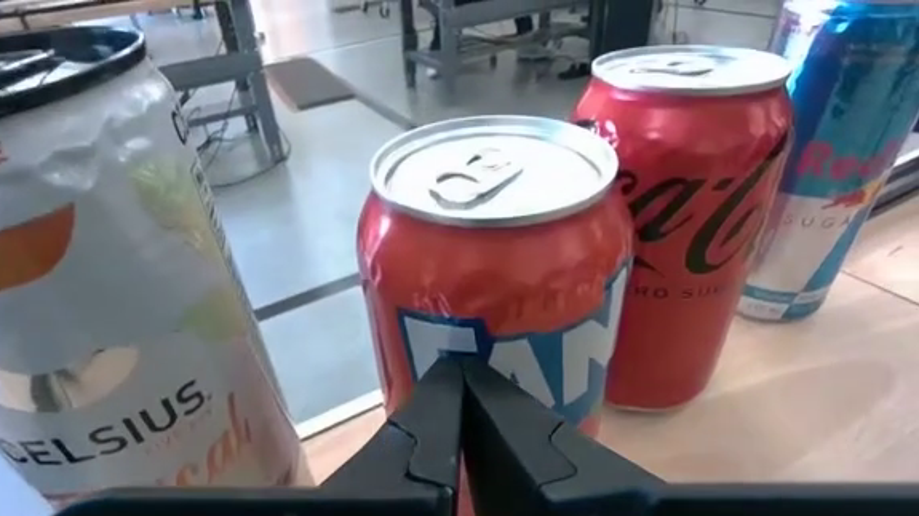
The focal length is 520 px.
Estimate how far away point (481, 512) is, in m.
0.09
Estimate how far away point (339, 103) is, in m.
3.54
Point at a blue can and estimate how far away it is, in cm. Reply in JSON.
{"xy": [843, 160], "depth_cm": 18.9}
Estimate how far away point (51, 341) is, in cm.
8.0
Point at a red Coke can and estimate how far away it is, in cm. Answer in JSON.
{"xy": [692, 208], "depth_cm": 14.7}
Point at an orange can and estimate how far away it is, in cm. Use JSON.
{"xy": [499, 240], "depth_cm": 9.9}
